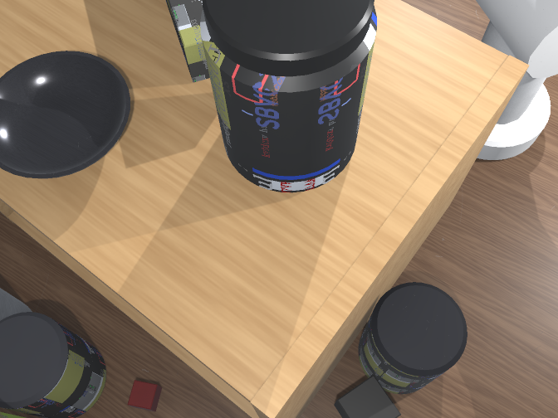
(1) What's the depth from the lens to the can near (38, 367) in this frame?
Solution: 43.8 cm
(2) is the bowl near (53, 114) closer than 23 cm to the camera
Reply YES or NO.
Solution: NO
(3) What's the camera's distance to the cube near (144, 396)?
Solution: 51.2 cm
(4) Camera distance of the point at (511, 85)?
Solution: 39.6 cm
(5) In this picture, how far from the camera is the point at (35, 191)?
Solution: 37.0 cm
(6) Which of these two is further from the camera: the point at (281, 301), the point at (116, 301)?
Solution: the point at (116, 301)
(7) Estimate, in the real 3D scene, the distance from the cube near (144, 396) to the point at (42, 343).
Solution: 11.1 cm
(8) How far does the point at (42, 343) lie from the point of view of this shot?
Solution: 44.5 cm
